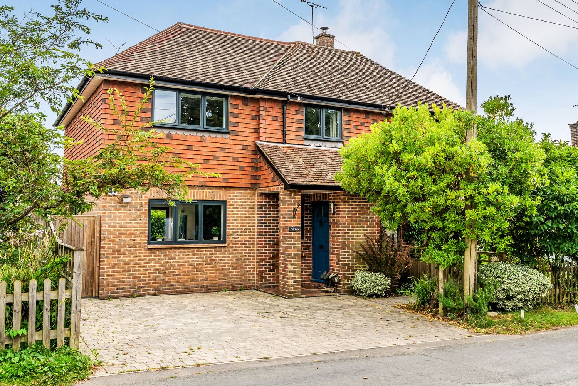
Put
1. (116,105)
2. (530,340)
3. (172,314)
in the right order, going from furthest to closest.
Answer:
(116,105)
(172,314)
(530,340)

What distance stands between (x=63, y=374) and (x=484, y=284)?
8213 mm

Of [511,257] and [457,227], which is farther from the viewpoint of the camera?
[511,257]

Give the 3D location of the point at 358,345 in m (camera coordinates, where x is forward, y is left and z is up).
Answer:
(7.75, -1.13, -2.49)

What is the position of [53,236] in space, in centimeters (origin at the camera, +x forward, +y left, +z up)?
(745, 369, -68)

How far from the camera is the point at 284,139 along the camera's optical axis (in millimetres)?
14148

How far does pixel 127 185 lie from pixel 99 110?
6816 mm

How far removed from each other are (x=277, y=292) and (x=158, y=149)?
7.43m

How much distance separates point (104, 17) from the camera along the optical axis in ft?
20.9

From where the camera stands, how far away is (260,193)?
45.4 feet

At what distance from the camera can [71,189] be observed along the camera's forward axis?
602 centimetres

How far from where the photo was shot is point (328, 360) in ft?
22.6

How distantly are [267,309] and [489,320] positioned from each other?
466 centimetres

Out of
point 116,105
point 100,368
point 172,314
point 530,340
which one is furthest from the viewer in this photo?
point 116,105

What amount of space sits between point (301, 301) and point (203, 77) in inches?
260

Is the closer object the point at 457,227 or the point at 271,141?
the point at 457,227

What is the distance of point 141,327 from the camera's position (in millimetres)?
8742

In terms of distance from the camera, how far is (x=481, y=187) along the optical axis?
29.5ft

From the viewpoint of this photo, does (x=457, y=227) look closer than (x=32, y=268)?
No

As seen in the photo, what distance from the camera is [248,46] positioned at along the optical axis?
55.8 ft

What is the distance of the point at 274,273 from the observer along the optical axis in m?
13.9

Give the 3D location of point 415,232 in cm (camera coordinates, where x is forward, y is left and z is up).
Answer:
(1505, -401, -126)

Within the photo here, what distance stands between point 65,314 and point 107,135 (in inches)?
256
